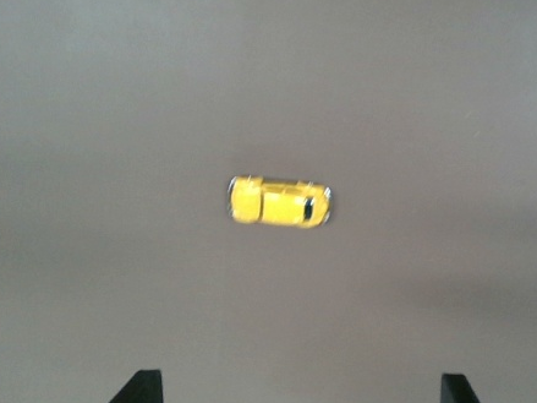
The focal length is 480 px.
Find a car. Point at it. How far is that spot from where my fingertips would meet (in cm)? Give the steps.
Where the fingertips would meet: pixel (305, 383), depth ~ 16.4 cm
Car: pixel (258, 200), depth ~ 49.7 cm
Forward = object depth - fingertip depth = 49.7 - 16.4 = 33.3 cm
Right of the fingertips ~ -7.1 cm
Down from the fingertips ~ -7.1 cm
Distance = sqrt(forward**2 + right**2 + down**2) = sqrt(33.3**2 + (-7.1)**2 + (-7.1)**2) = 34.8 cm
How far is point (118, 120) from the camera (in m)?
0.507
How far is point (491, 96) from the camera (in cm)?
49.7
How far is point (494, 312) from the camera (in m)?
0.556
